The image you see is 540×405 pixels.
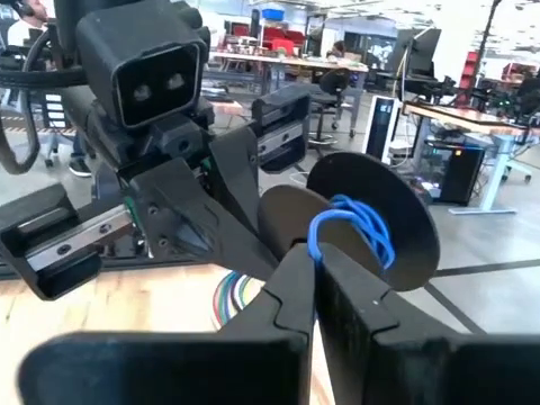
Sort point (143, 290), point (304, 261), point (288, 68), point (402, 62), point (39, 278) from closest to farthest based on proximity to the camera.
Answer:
point (304, 261)
point (39, 278)
point (143, 290)
point (402, 62)
point (288, 68)

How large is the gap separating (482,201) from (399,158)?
916mm

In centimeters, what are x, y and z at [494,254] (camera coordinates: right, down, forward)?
(148.8, 34.6, 234.3)

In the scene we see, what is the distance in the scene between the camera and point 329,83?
3.731 m

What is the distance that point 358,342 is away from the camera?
0.066 metres

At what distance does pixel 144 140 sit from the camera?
200 mm

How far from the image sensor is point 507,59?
349.9cm

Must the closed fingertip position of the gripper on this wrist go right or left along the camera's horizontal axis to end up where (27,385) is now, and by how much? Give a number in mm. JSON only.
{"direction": "left", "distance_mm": 37}

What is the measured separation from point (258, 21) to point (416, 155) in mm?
2637

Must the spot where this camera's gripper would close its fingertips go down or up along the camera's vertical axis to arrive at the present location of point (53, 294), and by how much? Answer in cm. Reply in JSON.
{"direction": "down", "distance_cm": 3.0}

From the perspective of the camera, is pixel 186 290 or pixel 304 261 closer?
pixel 304 261

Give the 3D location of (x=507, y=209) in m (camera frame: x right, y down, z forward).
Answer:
(2.080, 0.064, 3.081)

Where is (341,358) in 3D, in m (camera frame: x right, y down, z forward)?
(0.015, 0.033, 0.077)

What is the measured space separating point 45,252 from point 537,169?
525.0 centimetres

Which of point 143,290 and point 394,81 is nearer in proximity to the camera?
point 143,290

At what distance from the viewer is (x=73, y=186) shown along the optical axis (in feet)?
9.317

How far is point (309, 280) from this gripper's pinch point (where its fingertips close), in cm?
3.1

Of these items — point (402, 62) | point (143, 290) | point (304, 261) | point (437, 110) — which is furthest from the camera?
point (402, 62)

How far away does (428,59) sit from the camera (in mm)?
3537

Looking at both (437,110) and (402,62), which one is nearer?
(437,110)

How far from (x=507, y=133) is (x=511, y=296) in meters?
1.316

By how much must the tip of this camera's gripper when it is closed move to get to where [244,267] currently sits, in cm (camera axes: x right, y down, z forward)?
(-2.6, 1.4, 6.9)

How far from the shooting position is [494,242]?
251.7 cm

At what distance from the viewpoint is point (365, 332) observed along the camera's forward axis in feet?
0.204

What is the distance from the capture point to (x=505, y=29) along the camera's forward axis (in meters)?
3.420

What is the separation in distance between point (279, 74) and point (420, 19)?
1.825 metres

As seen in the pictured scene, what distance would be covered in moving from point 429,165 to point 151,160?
353.2cm
